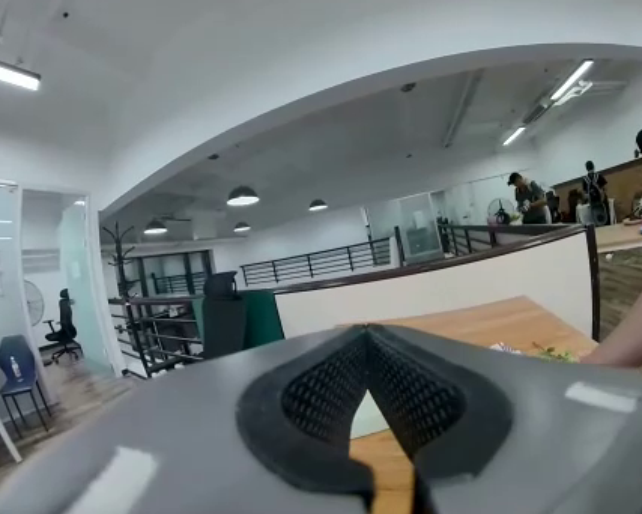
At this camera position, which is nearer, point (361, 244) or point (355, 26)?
point (355, 26)

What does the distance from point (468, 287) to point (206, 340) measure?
1671 mm

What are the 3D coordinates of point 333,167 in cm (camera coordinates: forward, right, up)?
(591.6, 27.3, 244.3)

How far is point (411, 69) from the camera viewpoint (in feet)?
3.329

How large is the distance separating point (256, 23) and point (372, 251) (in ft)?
19.261

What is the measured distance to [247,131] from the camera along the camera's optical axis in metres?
1.570

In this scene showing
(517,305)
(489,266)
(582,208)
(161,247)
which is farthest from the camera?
(161,247)

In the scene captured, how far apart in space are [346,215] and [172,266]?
574.0 centimetres

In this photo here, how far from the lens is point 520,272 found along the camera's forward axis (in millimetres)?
878

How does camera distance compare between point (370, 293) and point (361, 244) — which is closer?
point (370, 293)

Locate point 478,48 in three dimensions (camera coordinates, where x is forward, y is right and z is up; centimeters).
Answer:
(78.0, 88.5, 123.2)

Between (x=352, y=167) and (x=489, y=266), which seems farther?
(x=352, y=167)

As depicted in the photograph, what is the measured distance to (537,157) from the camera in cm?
401.9

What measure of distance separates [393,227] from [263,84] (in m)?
5.278

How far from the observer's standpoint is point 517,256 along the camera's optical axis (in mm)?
872

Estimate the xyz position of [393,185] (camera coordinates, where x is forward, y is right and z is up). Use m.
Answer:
(5.661, 1.911, 1.917)

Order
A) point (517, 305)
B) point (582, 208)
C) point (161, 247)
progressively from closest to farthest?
point (517, 305), point (582, 208), point (161, 247)

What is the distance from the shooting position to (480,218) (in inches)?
196.74

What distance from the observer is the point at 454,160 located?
496.1 centimetres

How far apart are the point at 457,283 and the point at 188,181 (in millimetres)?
6246

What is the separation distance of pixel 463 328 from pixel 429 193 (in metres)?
5.513

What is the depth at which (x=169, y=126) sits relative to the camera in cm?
180.1

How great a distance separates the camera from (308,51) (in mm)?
1193
